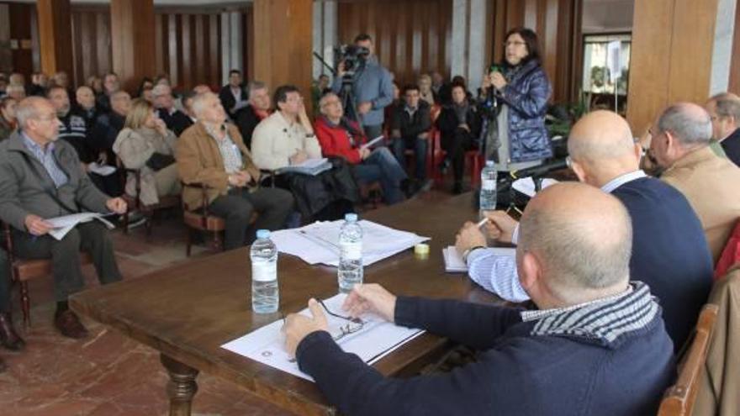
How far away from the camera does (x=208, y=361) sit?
1572mm

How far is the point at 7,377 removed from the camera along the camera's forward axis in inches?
122

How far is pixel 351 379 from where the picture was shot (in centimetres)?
133

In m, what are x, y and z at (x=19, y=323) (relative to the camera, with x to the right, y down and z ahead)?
(-1.78, 0.59, 3.69)

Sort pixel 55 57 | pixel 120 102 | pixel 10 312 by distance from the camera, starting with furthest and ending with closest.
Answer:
pixel 55 57 > pixel 120 102 > pixel 10 312

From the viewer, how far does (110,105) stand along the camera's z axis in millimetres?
6676

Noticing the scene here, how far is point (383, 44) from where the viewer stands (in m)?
13.4

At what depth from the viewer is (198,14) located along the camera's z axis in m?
16.2

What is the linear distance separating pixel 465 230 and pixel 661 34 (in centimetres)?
282

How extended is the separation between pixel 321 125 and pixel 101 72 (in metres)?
12.5

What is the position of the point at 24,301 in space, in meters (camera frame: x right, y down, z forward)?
(-1.72, 0.46, 3.61)

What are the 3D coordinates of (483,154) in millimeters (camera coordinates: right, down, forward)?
(819, -387, 5215)

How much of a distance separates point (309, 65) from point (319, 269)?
14.4ft

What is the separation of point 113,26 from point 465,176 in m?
4.36

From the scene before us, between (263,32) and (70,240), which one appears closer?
(70,240)

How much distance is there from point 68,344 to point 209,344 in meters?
2.16

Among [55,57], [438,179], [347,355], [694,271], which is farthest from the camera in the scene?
[55,57]

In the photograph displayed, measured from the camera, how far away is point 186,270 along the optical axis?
85.0 inches

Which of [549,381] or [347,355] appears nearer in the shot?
[549,381]

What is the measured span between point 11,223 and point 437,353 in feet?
8.58

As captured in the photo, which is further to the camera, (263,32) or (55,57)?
(55,57)

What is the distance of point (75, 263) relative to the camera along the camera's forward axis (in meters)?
3.56

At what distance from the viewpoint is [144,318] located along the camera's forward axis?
1788mm
